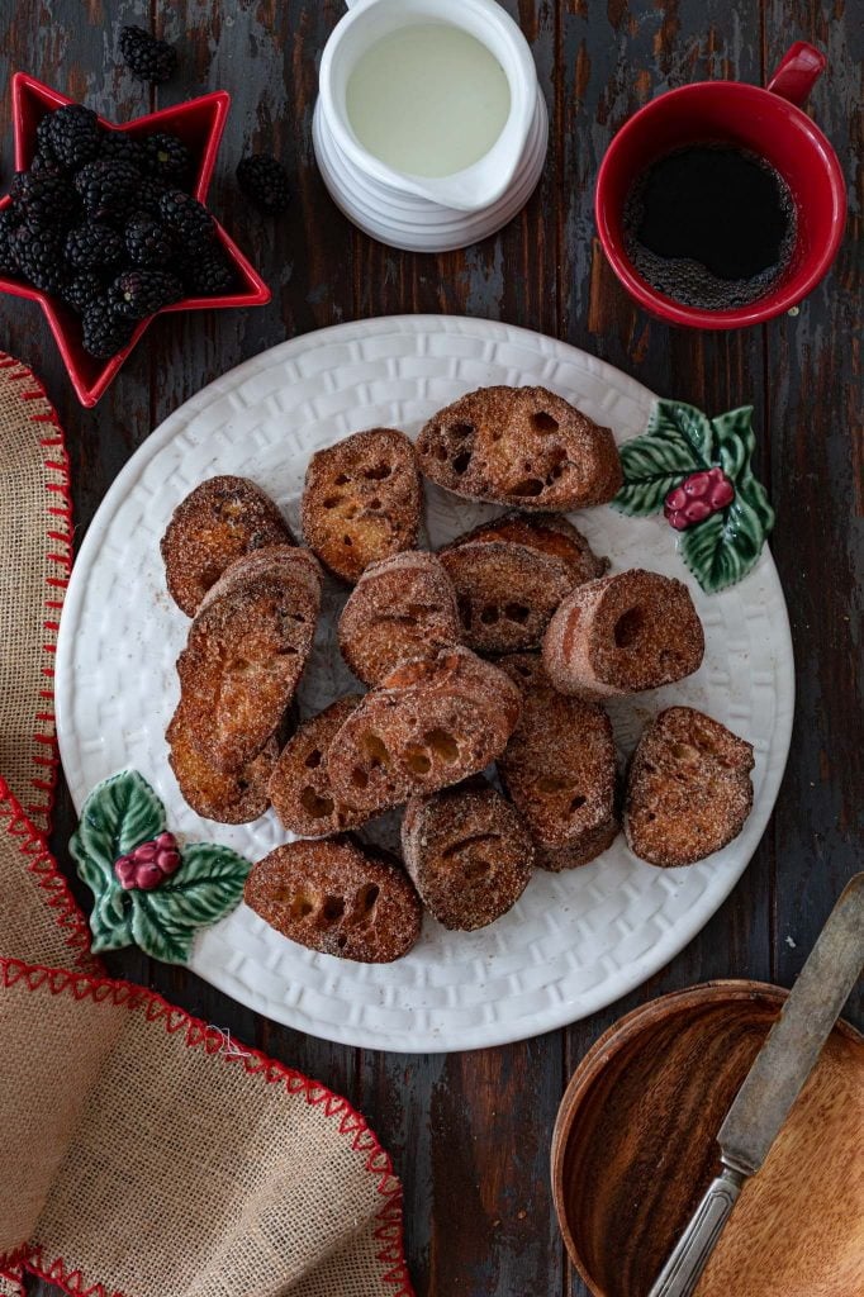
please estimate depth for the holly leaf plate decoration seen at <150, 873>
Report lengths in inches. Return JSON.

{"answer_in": 28.3}

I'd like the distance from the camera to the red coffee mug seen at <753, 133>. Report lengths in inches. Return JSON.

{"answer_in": 27.2}

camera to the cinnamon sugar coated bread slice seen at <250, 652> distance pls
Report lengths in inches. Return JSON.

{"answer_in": 26.9}

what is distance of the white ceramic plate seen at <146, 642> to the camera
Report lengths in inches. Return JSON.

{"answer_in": 28.8}

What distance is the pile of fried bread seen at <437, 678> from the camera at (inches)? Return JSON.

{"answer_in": 25.6}

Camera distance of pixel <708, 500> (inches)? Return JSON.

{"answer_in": 28.5}

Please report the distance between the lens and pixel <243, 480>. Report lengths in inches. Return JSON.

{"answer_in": 28.2}

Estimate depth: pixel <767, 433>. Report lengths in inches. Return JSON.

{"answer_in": 29.4}

